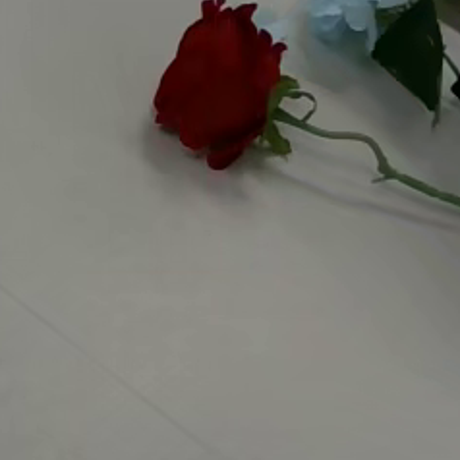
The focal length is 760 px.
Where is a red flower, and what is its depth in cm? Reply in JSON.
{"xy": [219, 82], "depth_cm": 40.7}
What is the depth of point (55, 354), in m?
0.341
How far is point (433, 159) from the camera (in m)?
0.500
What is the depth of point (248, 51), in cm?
40.7
